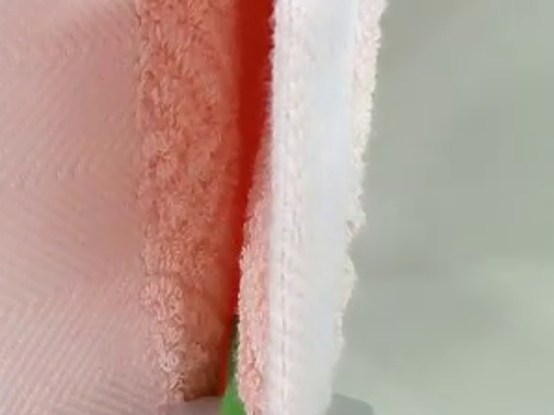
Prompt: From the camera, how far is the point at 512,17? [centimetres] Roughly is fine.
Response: 45 centimetres.

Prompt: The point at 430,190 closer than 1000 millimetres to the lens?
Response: Yes.

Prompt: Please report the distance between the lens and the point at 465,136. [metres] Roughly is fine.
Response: 0.48 metres.

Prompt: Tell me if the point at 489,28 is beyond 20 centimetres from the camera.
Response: Yes.

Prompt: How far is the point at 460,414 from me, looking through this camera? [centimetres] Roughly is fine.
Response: 55 centimetres.

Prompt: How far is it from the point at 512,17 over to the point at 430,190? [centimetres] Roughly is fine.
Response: 14 centimetres.

